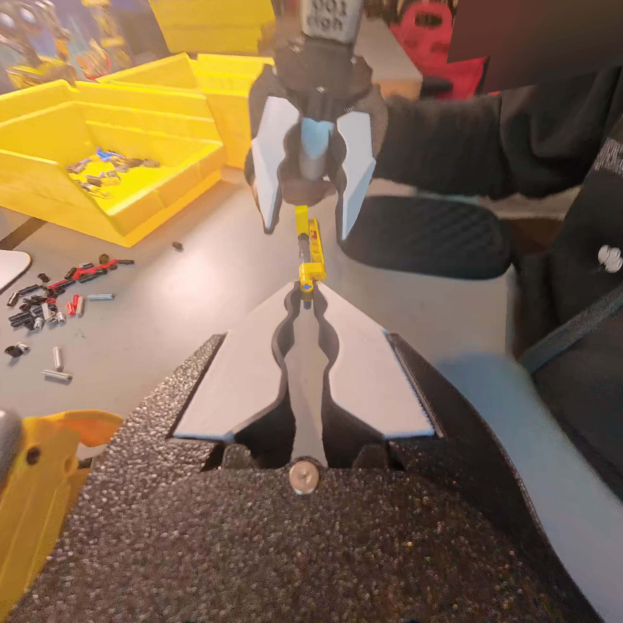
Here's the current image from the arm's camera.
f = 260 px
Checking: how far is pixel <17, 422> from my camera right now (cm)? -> 8.3
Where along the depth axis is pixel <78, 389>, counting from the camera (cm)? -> 20.6
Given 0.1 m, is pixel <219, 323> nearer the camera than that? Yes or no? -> no
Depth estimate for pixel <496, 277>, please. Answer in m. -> 0.271
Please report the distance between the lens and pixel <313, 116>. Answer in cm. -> 20.1
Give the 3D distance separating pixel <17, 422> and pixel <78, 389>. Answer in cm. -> 15.6
